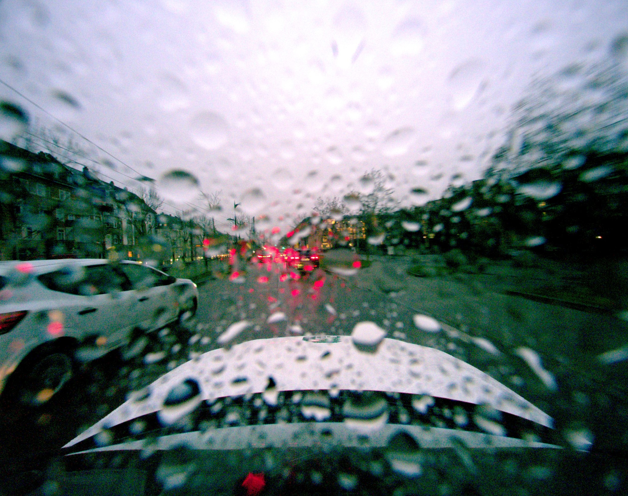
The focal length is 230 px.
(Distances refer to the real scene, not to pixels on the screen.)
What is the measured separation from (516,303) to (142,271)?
7925 millimetres

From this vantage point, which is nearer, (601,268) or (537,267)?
(601,268)

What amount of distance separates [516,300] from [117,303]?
8.23m

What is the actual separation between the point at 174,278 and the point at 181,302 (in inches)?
21.7

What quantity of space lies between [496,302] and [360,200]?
14267 mm

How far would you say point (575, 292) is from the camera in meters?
5.92

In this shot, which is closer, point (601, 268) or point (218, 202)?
point (601, 268)

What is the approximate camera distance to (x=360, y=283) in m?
9.93

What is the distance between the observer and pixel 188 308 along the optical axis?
4563 mm

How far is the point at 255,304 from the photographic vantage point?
693 cm

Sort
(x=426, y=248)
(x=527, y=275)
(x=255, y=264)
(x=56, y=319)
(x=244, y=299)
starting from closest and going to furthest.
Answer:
(x=56, y=319) → (x=244, y=299) → (x=527, y=275) → (x=426, y=248) → (x=255, y=264)

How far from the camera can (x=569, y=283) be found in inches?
288

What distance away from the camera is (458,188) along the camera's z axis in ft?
66.4

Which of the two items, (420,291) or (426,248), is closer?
(420,291)

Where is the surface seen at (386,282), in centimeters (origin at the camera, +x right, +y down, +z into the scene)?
(289, 150, 993)

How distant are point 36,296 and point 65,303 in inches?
9.6

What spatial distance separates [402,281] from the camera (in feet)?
32.8

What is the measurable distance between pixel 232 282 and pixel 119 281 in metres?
8.86

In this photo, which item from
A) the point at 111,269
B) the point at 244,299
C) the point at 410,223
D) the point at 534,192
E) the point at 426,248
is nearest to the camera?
the point at 111,269

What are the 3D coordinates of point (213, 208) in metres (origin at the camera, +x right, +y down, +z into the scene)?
(-7.94, -2.87, 17.72)

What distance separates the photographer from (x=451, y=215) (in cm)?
2168

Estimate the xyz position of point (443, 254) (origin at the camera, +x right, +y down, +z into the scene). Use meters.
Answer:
(12.77, 0.79, 24.07)

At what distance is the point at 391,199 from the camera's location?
62.7ft
